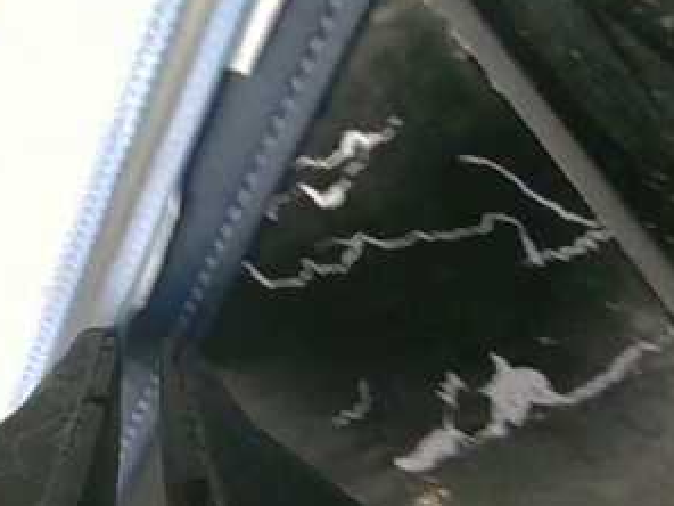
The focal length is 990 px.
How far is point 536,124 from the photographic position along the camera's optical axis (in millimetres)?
129

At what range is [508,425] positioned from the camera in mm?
144

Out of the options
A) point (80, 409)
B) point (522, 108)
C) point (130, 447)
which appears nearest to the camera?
point (80, 409)

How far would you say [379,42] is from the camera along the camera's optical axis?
5.01 inches

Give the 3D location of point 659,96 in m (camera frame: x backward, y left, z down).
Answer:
(-0.133, -0.040, -0.020)

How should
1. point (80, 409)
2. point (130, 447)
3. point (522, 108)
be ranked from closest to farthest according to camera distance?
point (80, 409), point (522, 108), point (130, 447)

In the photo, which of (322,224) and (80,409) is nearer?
(80,409)

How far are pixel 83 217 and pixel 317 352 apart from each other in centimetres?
4.0

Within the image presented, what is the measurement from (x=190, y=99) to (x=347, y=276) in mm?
33

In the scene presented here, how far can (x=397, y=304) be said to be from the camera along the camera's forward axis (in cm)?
14.1

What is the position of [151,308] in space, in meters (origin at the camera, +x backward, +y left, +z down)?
(-0.146, 0.028, 0.008)

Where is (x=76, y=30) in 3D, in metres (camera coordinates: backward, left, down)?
(-0.124, 0.034, -0.029)

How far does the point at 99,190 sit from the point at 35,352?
0.032 m

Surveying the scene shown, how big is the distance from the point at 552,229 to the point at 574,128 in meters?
0.015

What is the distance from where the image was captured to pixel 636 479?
143 mm

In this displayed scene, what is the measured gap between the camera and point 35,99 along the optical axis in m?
0.130

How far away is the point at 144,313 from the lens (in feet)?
0.481

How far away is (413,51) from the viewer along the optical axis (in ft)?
0.416

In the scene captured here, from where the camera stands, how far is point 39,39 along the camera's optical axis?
0.413 feet

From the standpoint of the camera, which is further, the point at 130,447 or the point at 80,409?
the point at 130,447

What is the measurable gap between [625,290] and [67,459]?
0.076 metres

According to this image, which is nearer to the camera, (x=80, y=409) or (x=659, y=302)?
(x=80, y=409)

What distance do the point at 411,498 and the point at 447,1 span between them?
0.240 feet
